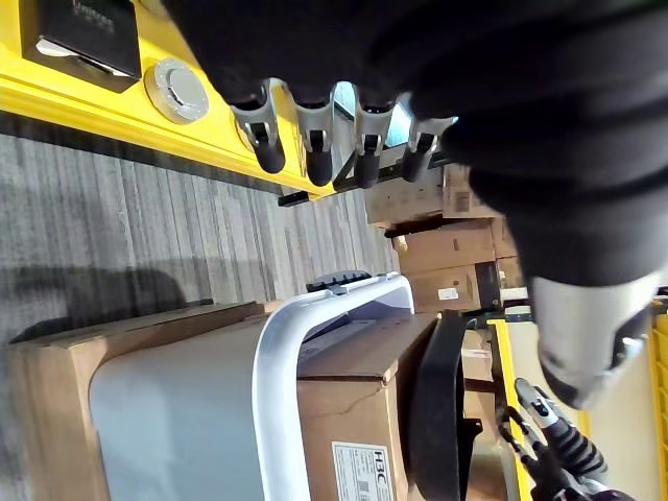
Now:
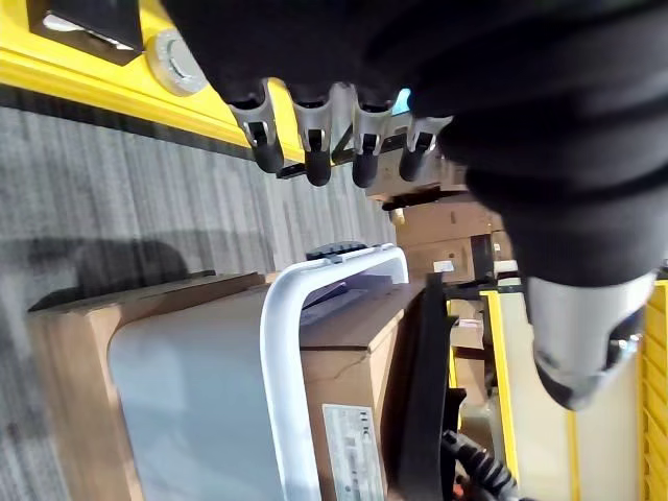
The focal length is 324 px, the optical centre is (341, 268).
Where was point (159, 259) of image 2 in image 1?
[154, 288]
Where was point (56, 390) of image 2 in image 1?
[34, 431]
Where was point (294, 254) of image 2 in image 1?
[296, 282]
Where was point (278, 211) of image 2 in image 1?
[279, 238]
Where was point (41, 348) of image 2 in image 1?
[20, 383]
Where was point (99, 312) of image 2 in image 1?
[82, 346]
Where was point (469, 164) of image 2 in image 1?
on the gripper
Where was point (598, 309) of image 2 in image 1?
on the gripper
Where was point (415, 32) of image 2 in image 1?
on the gripper
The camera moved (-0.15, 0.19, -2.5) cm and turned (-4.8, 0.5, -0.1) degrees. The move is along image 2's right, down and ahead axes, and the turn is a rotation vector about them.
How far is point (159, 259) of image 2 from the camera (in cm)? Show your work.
Same point in image 1: (154, 288)
Lens distortion: small
With the camera's turn undone = (154, 288) rotated by (4.8, -0.5, 0.1) degrees = (151, 261)
Shift in x = 151 - 159 = -8 px, too small to triangulate
Estimated depth ~ 61.7 cm
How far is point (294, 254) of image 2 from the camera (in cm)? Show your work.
Same point in image 1: (296, 282)
Lens distortion: small
With the camera's turn undone = (296, 282) rotated by (4.8, -0.5, 0.1) degrees = (293, 255)
Shift in x = 293 - 294 = -1 px, too small to triangulate
Estimated depth ~ 97.1 cm
